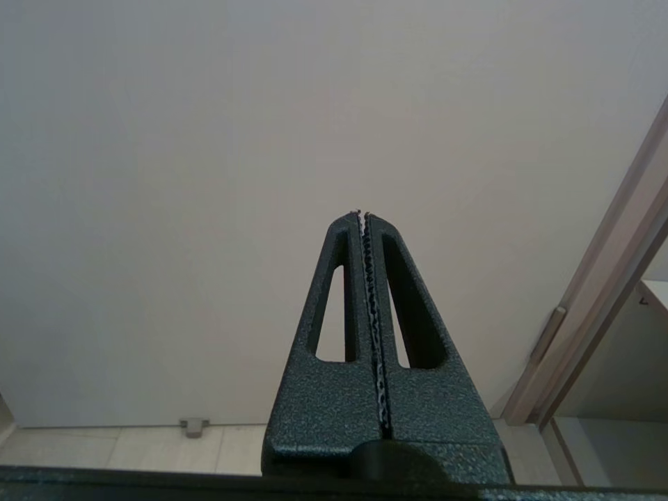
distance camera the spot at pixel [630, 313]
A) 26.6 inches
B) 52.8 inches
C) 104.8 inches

A) 26.6 inches

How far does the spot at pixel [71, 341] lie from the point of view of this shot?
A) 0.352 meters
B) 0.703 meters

B) 0.703 meters

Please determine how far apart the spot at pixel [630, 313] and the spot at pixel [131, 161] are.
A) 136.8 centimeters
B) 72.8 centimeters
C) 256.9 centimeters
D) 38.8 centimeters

B) 72.8 centimeters

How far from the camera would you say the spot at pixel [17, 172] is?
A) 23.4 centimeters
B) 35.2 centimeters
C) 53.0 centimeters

C) 53.0 centimeters

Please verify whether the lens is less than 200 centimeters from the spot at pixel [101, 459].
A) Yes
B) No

A) Yes

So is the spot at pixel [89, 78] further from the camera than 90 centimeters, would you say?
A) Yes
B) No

B) No

